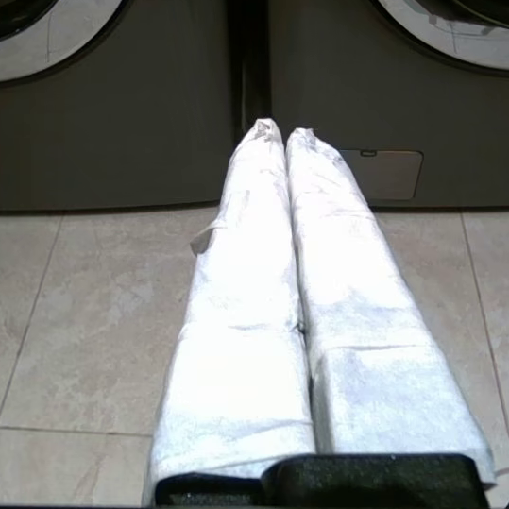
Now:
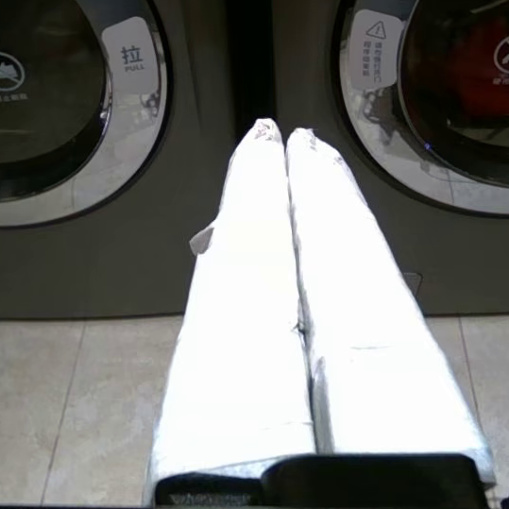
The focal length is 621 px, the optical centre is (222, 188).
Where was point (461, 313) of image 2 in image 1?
[463, 208]
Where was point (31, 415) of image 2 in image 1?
[1, 305]
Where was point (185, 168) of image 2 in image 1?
[168, 12]
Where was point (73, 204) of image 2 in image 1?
[46, 54]
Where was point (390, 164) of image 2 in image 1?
[390, 2]
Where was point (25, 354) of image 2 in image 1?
out of view
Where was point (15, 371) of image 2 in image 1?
out of view
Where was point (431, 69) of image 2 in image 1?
out of view
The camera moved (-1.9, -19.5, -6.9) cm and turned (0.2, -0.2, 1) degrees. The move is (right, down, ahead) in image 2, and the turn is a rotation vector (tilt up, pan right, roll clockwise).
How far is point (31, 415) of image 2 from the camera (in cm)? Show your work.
In image 1: (1, 305)
Lens distortion: small
With the camera's turn undone = (1, 305) rotated by (-0.2, 0.2, -1) degrees = (5, 311)
Parallax in y = 311 - 415 = -104 px
Pixels from centre = 311 - 188 = 123 px
Depth = (focal length · move down - pixels from centre · move ahead) / parallax = (621 · (-19.5) - 123 · (-6.9)) / (-104) = (-12109.5 - (-848.7)) / (-104) = -11260.8 / (-104) = 108.3 cm
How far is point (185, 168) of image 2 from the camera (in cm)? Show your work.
In image 1: (168, 12)
Lens distortion: small
With the camera's turn undone = (168, 12) rotated by (-0.2, 0.2, -1) degrees = (167, 15)
Parallax in y = 15 - 168 = -153 px
Pixels from centre = 15 - 188 = -173 px
Depth = (focal length · move down - pixels from centre · move ahead) / parallax = (621 · (-19.5) - (-173) · (-6.9)) / (-153) = (-12109.5 - 1193.7) / (-153) = -13303.2 / (-153) = 86.9 cm
